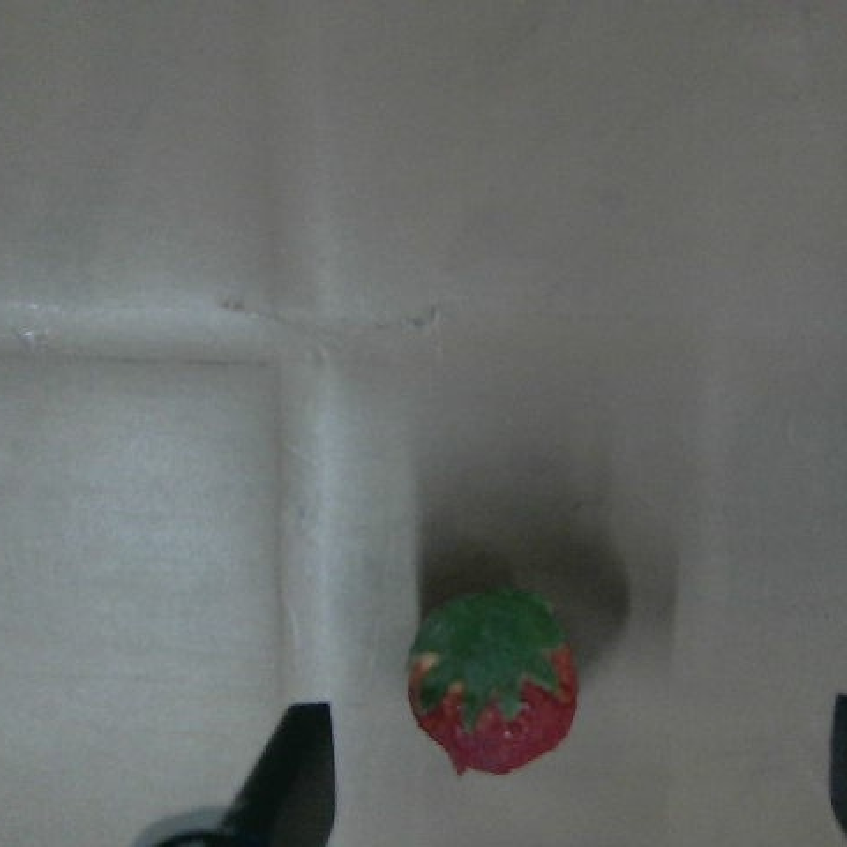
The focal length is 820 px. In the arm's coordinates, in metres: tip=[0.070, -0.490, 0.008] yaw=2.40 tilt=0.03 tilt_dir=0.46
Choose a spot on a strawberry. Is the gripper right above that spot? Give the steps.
Strawberry: pixel (491, 682)
Where the gripper would land: (575, 696)
Error right in the image ≈ -0.016 m
Error up in the image ≈ 0.016 m
Image right, in the arm's axes = (cos(yaw), sin(yaw)) = (cos(2.40), sin(2.40)) = (-0.737, 0.675)
Image up, in the arm's axes = (-sin(yaw), cos(yaw)) = (-0.675, -0.737)
Move = error right × image right + error up × image up = -0.016 × (-0.737, 0.675) + 0.016 × (-0.675, -0.737) = (0.001, -0.023) m
New position = tip + move = (0.070, -0.490) + (0.001, -0.023) = (0.071, -0.513) m
Distance to move = √(0.001² + (-0.023)²) = 0.023 m
Lined up (within 0.02 m)? 0.023 ≥ 0.02, so no
